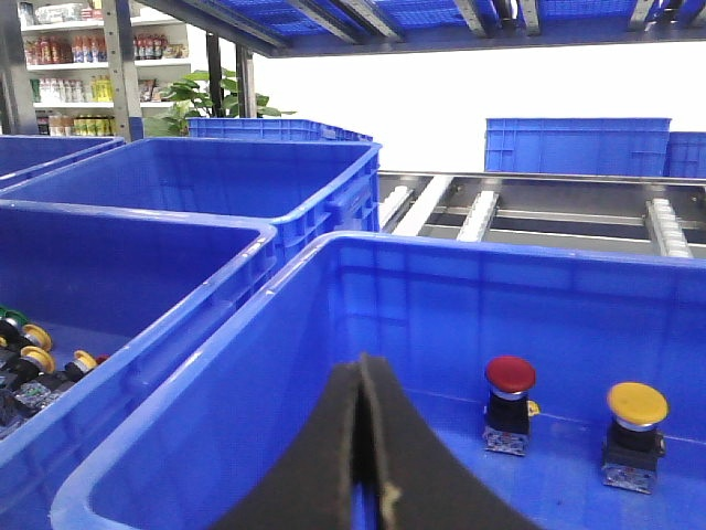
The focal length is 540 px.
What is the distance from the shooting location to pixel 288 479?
72 mm

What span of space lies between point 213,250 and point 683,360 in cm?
41.9

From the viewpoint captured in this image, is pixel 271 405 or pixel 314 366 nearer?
pixel 271 405

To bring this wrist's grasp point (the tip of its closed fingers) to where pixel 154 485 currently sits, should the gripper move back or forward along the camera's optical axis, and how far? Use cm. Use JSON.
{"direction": "forward", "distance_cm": 17.1}

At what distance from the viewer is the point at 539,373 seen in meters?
0.472

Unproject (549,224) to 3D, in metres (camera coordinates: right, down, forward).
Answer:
(0.391, -0.054, 1.066)

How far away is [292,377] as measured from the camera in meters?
0.437

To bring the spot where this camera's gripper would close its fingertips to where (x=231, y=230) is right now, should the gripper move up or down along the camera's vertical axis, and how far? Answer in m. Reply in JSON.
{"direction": "up", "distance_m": 0.053}

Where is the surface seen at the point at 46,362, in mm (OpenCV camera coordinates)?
(-310, 113, 562)

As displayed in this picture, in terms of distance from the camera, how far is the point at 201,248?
545 mm

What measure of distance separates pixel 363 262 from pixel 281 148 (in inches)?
15.60

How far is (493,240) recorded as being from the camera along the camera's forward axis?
3.400 feet

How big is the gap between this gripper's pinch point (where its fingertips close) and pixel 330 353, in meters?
0.395

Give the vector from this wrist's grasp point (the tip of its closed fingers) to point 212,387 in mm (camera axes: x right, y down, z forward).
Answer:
(-87, 50, 216)

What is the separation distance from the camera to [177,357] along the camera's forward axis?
1.227ft

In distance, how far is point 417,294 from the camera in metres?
0.482

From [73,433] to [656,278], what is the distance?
1.322ft

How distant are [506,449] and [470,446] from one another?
3.0 centimetres

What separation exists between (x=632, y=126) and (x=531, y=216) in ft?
1.674

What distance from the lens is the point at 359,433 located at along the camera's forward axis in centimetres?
9.0

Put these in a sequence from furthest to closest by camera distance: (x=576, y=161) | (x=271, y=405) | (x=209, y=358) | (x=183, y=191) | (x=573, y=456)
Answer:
(x=576, y=161) > (x=183, y=191) > (x=573, y=456) > (x=271, y=405) > (x=209, y=358)

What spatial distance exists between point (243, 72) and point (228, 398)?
6.328 ft

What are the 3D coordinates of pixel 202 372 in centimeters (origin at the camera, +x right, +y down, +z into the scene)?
(-8.7, 7.1, 32.3)

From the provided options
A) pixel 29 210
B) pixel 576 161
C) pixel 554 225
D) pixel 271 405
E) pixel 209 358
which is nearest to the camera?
pixel 209 358

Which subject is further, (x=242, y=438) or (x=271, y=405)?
(x=271, y=405)

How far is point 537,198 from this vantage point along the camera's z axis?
109.2cm
